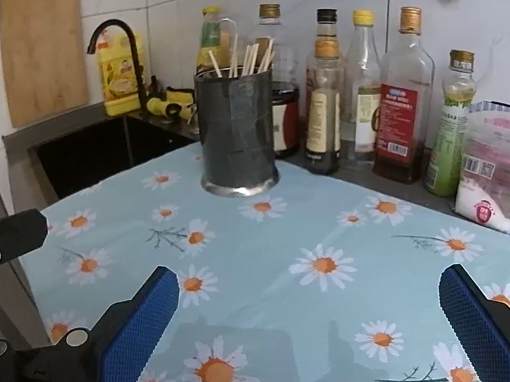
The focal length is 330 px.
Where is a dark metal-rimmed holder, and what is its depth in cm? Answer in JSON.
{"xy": [233, 106], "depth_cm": 38.9}
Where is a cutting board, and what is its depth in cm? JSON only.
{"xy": [42, 56], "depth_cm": 61.5}
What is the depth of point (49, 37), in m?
0.614
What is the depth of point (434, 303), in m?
0.268
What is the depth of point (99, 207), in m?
0.400
